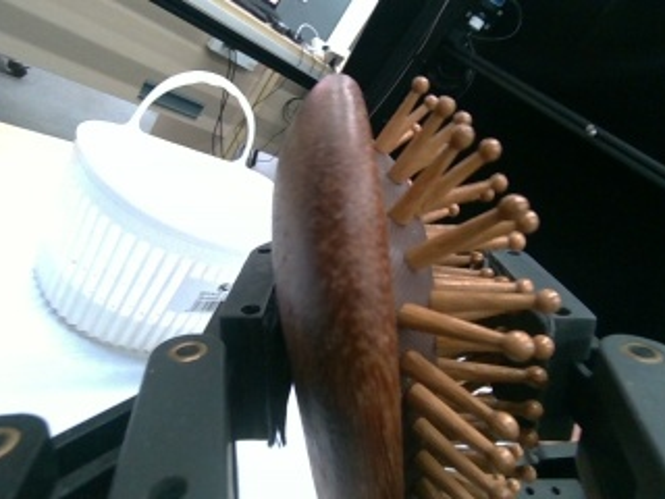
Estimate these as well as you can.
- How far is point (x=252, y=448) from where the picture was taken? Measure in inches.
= 11.0
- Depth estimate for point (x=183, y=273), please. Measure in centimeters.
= 25.5
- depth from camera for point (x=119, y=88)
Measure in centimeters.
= 140.6
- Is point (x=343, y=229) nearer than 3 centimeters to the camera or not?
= No.
